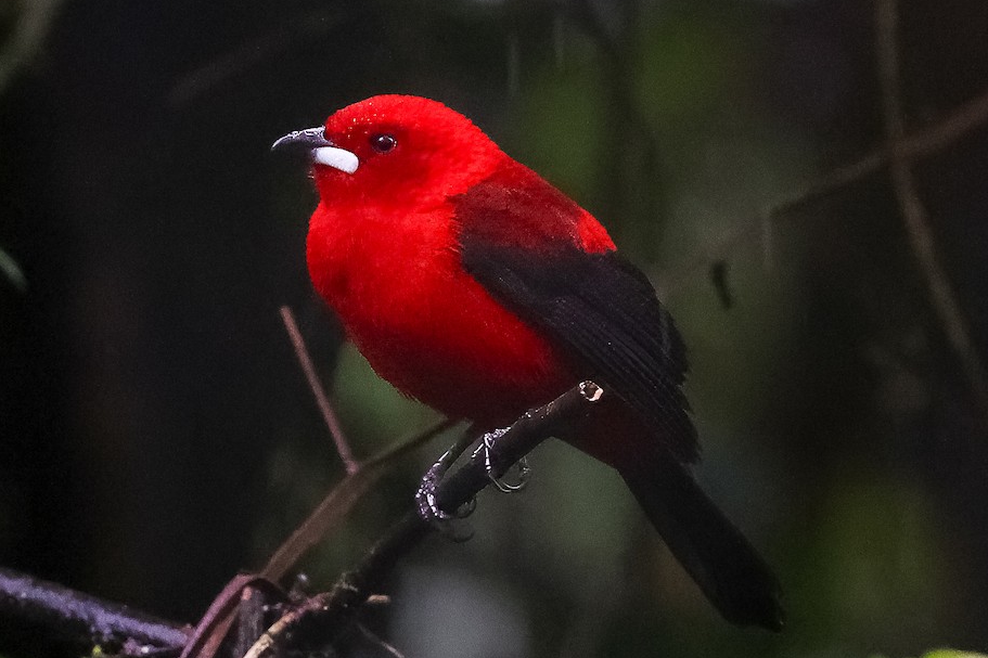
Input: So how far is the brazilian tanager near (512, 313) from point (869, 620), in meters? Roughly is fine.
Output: 0.11 meters
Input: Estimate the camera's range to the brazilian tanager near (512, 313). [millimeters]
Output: 456 millimeters
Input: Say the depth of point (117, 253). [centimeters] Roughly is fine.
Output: 49 centimeters
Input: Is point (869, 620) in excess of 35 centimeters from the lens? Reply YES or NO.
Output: YES
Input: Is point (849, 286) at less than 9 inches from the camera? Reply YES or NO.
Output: NO
